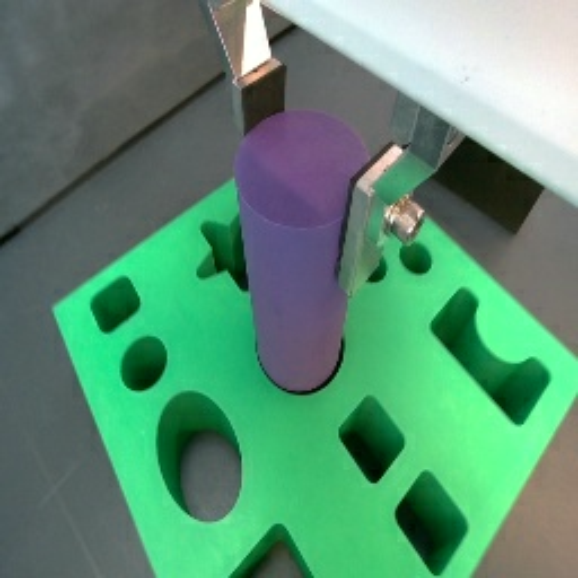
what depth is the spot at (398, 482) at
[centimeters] 17.5 centimeters.
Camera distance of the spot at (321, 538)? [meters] 0.164 meters.
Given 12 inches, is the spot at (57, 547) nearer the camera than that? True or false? True.
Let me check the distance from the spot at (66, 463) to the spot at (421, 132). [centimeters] 24.8 centimeters.
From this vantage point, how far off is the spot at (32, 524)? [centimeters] 21.0 centimeters.
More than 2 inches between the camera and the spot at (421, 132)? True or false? True.
